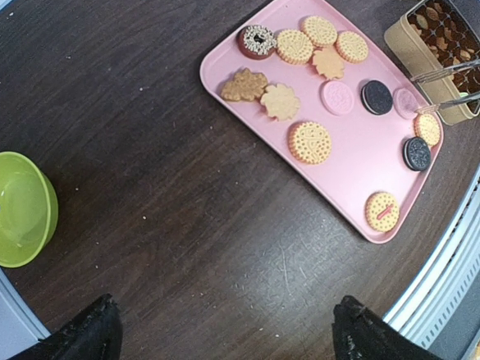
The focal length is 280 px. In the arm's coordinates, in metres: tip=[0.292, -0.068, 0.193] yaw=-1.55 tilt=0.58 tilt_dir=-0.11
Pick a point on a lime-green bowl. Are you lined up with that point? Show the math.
Lime-green bowl: pixel (12, 199)
Going straight down, the gripper lands at: (212, 249)
Error right in the image ≈ -0.226 m
Error up in the image ≈ 0.044 m
Image right, in the arm's axes = (cos(yaw), sin(yaw)) = (cos(-1.55), sin(-1.55)) = (0.021, -1.000)
Image up, in the arm's axes = (-sin(yaw), cos(yaw)) = (1.000, 0.021)
Move = error right × image right + error up × image up = -0.226 × (0.021, -1.000) + 0.044 × (1.000, 0.021) = (0.039, 0.227) m
Target = tip + move = (0.292, -0.068) + (0.039, 0.227) = (0.331, 0.159) m
Length of the move = √(0.039² + 0.227²) = 0.230 m
Lined up (within 0.02 m)? 0.230 ≥ 0.02, so no
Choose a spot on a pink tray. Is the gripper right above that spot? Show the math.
Pink tray: pixel (363, 165)
Going straight down, the gripper lands at: (212, 249)
Error right in the image ≈ 0.181 m
Error up in the image ≈ 0.091 m
Image right, in the arm's axes = (cos(yaw), sin(yaw)) = (cos(-1.55), sin(-1.55)) = (0.021, -1.000)
Image up, in the arm's axes = (-sin(yaw), cos(yaw)) = (1.000, 0.021)
Move = error right × image right + error up × image up = 0.181 × (0.021, -1.000) + 0.091 × (1.000, 0.021) = (0.095, -0.179) m
Target = tip + move = (0.292, -0.068) + (0.095, -0.179) = (0.387, -0.247) m
Length of the move = √(0.095² + (-0.179)²) = 0.203 m
Lined up (within 0.02 m)? 0.203 ≥ 0.02, so no
